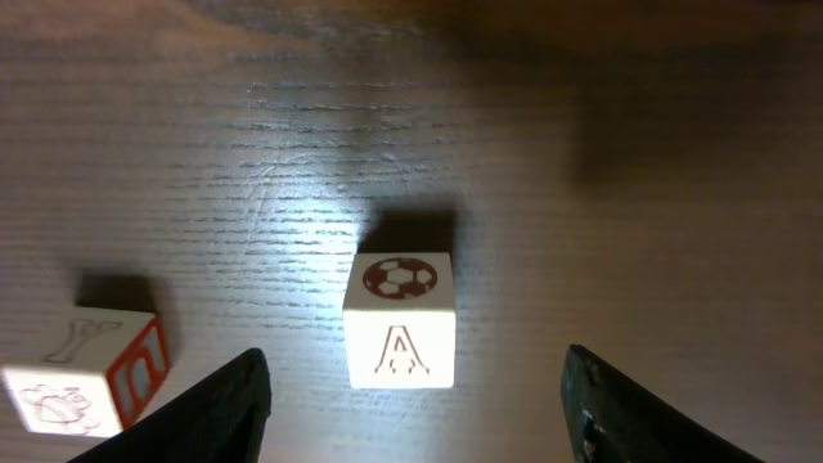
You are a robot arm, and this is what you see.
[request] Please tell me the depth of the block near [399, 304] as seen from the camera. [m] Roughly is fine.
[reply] 0.11
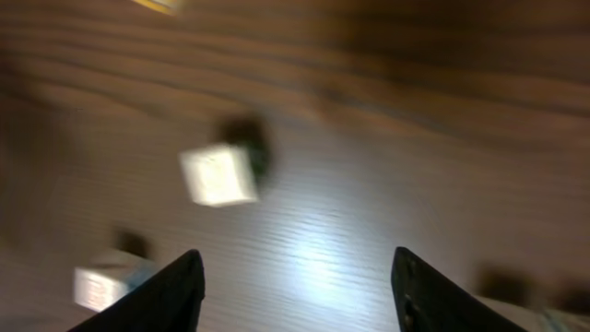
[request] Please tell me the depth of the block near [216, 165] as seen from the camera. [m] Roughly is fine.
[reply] 0.18
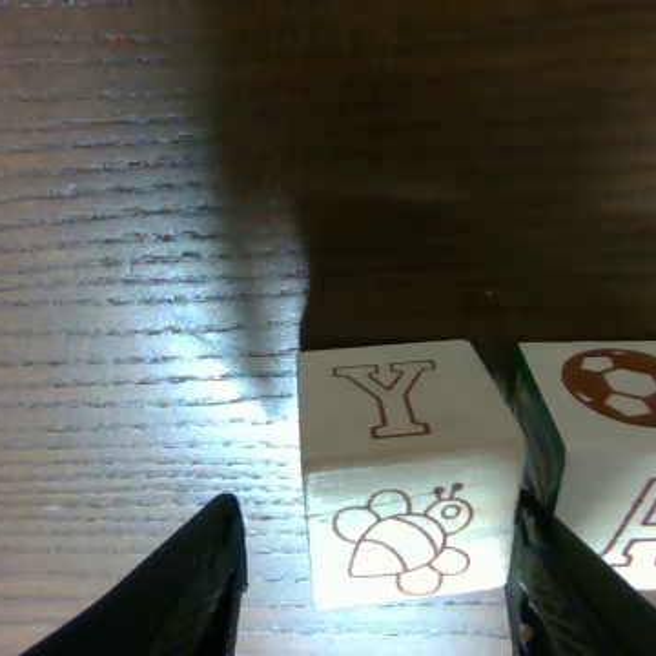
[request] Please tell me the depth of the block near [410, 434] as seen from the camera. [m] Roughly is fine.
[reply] 0.08
